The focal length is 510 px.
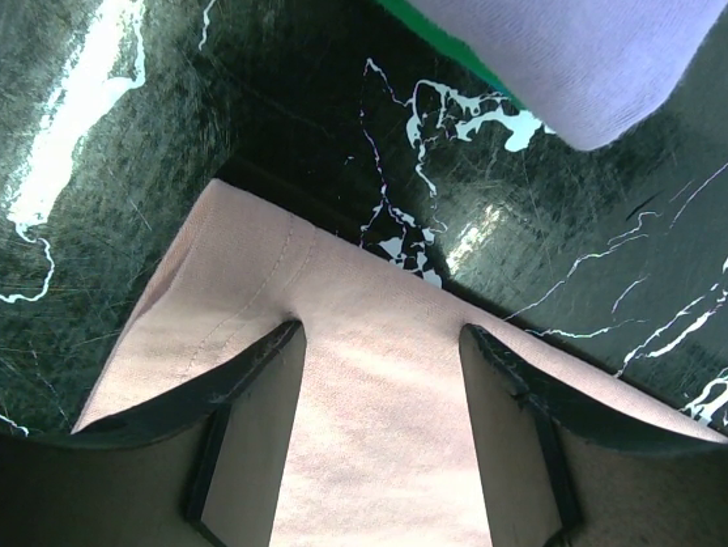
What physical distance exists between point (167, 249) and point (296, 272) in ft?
0.108

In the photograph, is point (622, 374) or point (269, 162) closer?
point (269, 162)

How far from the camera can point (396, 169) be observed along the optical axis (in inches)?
5.10

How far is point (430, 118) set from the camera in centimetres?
12.4

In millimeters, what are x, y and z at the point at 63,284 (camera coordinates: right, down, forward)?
(-77, 3, 133)

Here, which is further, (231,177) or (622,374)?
(622,374)

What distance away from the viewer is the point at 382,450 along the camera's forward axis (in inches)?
7.21

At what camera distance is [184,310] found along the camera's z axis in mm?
139

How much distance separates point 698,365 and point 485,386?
13.0cm

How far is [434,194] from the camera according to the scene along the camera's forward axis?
135 millimetres

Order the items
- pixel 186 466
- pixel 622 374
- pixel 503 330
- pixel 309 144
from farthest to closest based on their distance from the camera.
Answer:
pixel 622 374 → pixel 503 330 → pixel 309 144 → pixel 186 466

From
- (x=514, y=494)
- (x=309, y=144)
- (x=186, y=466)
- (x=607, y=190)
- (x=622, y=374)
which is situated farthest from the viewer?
(x=622, y=374)

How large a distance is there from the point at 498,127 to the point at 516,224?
0.099ft

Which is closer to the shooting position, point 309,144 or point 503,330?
point 309,144

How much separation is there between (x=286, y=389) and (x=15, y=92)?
9.0cm

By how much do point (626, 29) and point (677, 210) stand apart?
0.307ft

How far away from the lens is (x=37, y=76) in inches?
4.18

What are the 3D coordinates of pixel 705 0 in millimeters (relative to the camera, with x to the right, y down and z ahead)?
(55, -44, 79)

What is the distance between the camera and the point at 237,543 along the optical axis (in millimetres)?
94

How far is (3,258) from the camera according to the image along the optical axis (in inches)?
4.97

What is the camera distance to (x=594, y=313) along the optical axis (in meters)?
0.170

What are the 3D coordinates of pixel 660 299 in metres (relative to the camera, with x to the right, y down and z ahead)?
(0.103, 0.009, 0.171)

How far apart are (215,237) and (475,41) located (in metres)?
0.080
